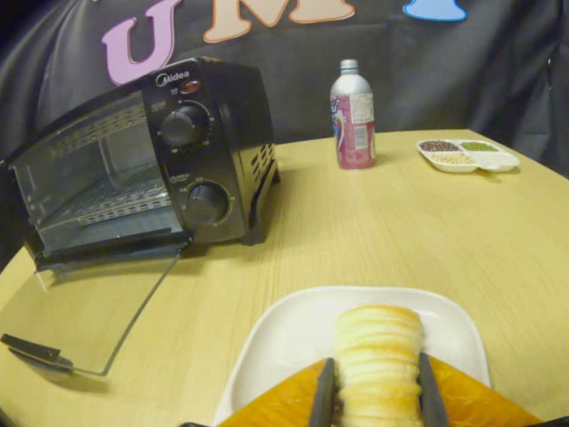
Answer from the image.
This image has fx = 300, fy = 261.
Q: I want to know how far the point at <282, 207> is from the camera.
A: Roughly 37.5 cm.
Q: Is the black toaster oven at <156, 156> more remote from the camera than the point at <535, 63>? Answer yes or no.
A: No.
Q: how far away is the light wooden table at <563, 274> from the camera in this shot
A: Roughly 16.1 cm.
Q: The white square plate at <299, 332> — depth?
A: Roughly 18.0 cm.
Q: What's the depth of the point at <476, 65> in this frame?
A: Roughly 55.2 cm.
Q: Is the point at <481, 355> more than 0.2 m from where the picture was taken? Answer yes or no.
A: No.
